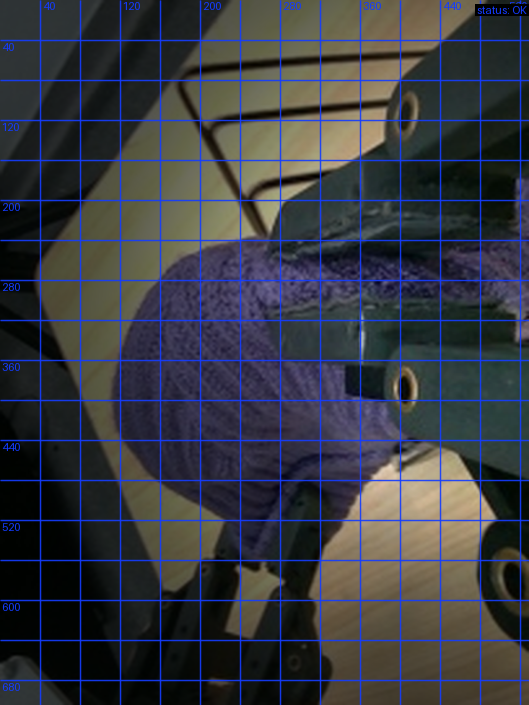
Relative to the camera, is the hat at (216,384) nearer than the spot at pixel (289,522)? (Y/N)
Y
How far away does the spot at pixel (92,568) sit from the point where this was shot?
around 1527 millimetres
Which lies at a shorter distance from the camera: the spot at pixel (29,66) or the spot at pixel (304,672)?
the spot at pixel (304,672)
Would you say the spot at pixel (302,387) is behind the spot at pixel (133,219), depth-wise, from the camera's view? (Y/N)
N
